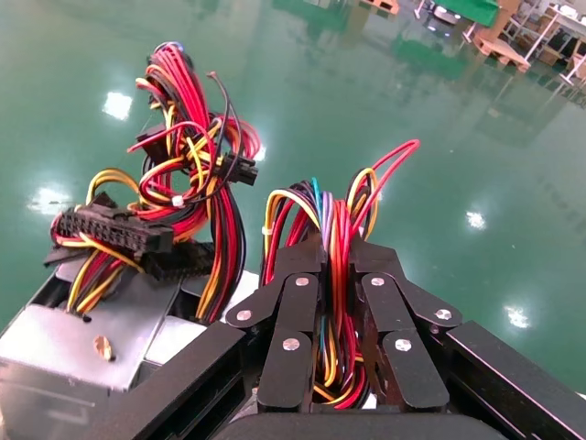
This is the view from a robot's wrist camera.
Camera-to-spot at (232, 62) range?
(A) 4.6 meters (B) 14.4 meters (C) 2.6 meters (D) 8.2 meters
(C)
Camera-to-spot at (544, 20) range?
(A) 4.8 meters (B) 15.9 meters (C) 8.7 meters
(A)
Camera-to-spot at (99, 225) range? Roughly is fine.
0.2 meters
